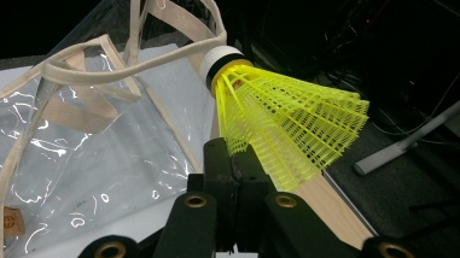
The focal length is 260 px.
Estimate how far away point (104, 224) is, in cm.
30.4
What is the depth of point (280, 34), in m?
1.594
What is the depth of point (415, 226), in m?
1.159
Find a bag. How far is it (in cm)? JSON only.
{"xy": [91, 133], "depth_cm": 29.0}
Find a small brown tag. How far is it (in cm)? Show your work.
Location: (12, 216)
Endpoints: (4, 221), (23, 221)
Span in pixels = 23 - 4 = 19 px
Physical span ≈ 1.8 cm
Depth = focal length * physical span / span in pixels = 260 * 1.8 / 19 = 24.6 cm
